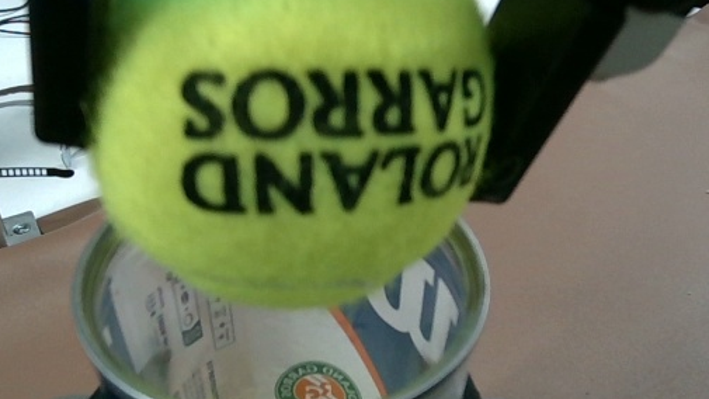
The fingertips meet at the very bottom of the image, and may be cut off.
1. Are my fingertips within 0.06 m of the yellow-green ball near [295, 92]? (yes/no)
no
